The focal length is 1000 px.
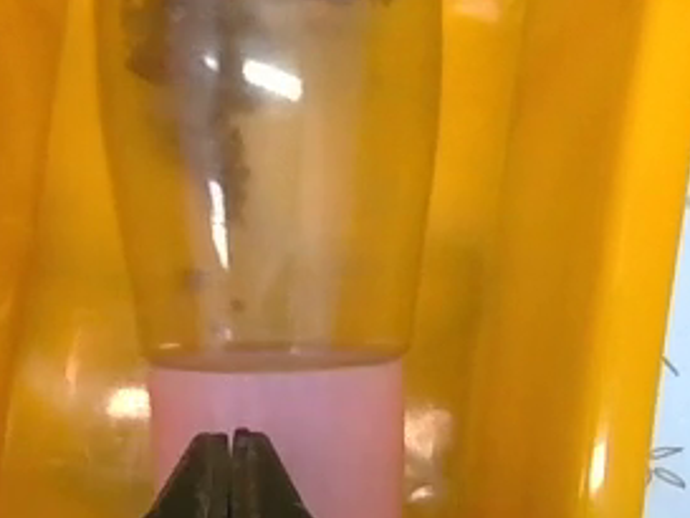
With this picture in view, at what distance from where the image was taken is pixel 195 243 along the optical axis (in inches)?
5.84

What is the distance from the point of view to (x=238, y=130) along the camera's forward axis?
0.148 metres

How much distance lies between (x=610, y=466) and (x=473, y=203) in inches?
3.40

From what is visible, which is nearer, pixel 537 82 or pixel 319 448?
pixel 319 448

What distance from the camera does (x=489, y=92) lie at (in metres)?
0.217

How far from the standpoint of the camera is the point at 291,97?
0.150 m

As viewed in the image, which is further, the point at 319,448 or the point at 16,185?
the point at 16,185

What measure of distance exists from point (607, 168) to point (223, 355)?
2.45 inches

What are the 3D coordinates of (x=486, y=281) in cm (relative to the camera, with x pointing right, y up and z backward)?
(2.9, -0.5, -21.3)

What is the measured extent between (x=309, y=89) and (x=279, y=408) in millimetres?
48

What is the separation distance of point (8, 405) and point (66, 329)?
0.79 inches

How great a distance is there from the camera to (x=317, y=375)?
0.148 m

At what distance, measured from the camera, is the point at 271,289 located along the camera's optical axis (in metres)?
0.148

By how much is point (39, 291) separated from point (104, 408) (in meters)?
0.028

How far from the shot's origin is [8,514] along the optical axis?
198 mm

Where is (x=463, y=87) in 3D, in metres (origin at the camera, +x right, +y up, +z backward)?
(0.025, 0.036, -0.217)

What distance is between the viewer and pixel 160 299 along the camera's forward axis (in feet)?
0.497

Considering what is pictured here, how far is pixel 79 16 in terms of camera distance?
0.694 ft

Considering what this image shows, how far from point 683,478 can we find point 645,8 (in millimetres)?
109

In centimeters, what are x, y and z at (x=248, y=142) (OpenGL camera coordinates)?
(-1.5, 1.7, -14.8)
